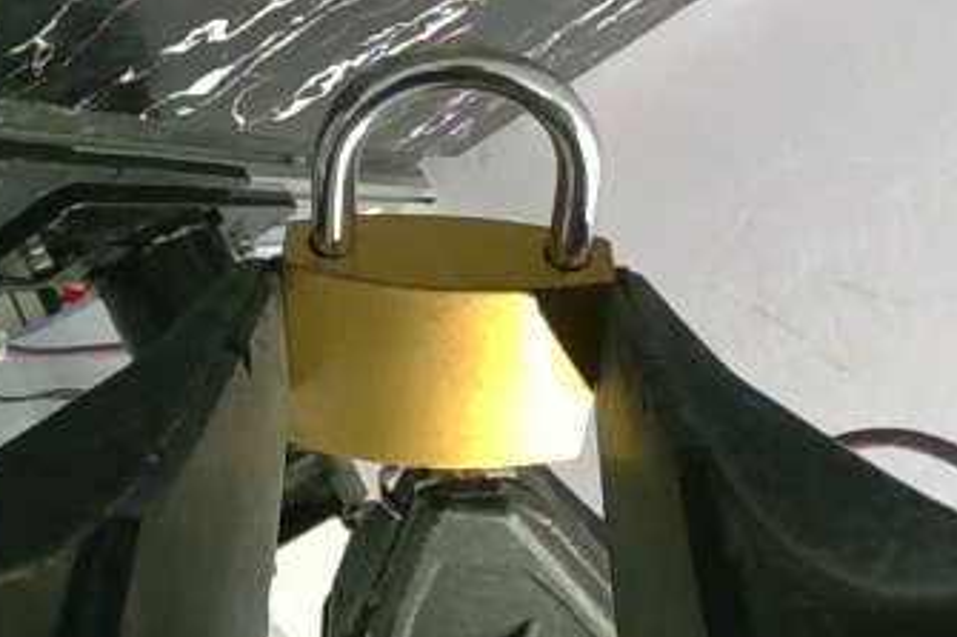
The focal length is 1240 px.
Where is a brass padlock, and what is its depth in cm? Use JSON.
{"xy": [444, 307], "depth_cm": 13.6}
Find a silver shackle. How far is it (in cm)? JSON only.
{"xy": [444, 69], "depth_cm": 13.2}
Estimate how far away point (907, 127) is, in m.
0.729
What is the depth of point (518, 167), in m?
0.789
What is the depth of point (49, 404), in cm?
72.8
